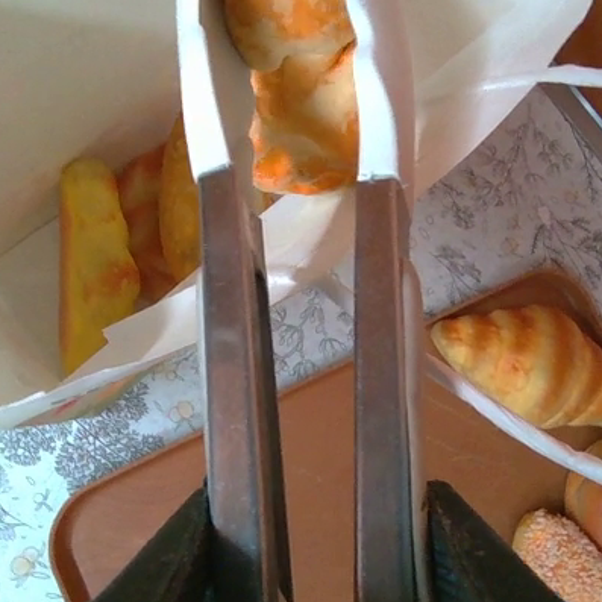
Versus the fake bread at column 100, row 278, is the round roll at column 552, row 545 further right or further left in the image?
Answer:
right
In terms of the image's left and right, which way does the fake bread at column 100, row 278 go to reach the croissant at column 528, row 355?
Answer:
right
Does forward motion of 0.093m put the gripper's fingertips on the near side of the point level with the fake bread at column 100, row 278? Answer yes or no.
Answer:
Yes.
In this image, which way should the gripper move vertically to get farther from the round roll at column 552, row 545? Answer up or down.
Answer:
up
